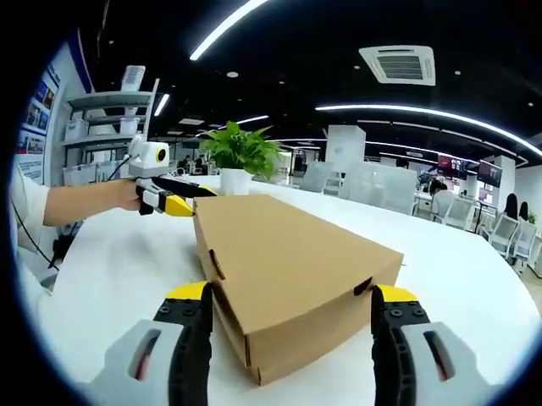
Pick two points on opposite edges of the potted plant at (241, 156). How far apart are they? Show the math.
Physical span ≈ 26.1 cm
Opposite edges: (217, 166), (273, 143)
Span in pixels = √((273 − 217)² + (166 − 143)²) = 61 px
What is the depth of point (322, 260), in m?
0.125
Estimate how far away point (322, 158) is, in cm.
539.8
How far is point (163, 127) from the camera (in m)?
4.487
